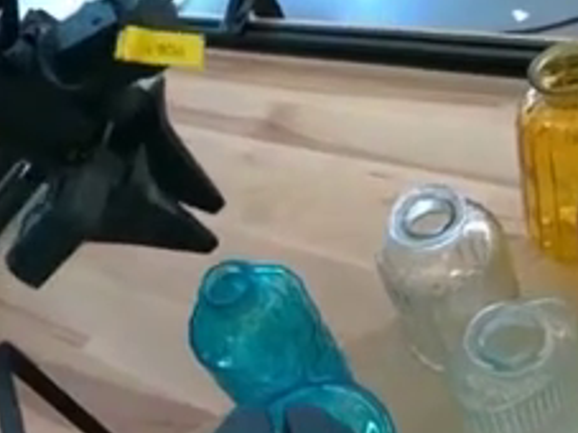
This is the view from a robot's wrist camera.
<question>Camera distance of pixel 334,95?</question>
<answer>69.0 cm</answer>
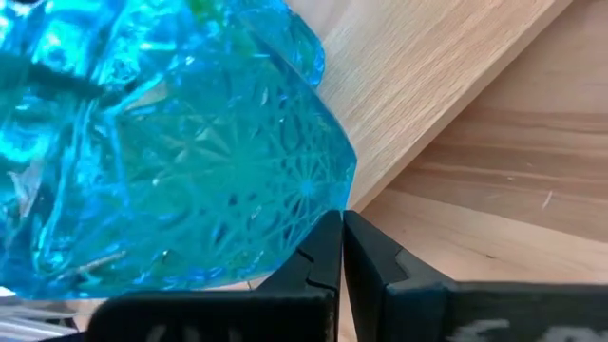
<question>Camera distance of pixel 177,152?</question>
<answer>7.9 cm</answer>
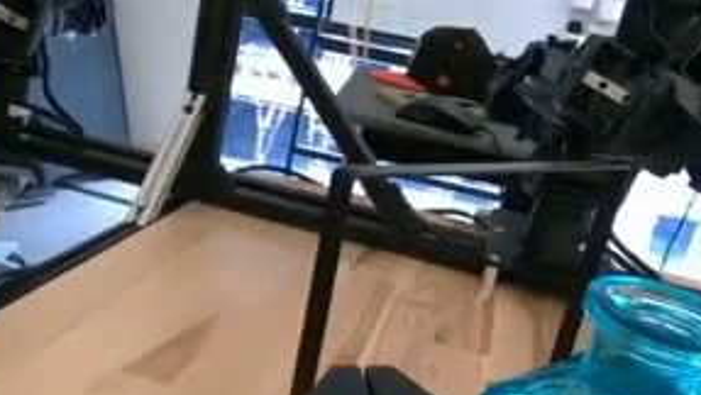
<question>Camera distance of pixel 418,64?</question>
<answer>156.1 cm</answer>
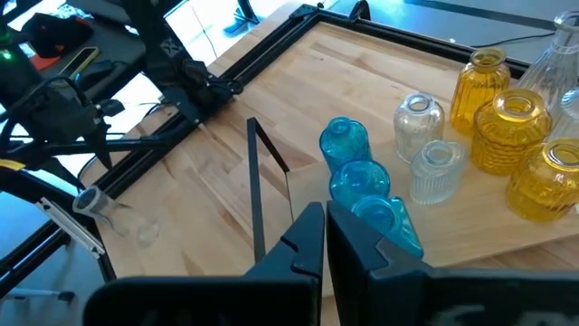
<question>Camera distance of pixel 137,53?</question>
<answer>87.7 cm</answer>
